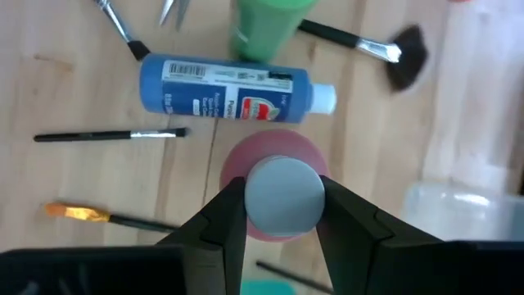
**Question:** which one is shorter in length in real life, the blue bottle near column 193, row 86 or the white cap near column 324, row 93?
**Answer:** white cap

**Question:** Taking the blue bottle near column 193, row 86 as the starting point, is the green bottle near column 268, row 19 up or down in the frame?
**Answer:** up

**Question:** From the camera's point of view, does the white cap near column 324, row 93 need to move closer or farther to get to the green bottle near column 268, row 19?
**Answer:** closer

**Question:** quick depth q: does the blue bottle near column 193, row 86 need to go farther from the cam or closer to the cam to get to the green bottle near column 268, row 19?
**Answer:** closer

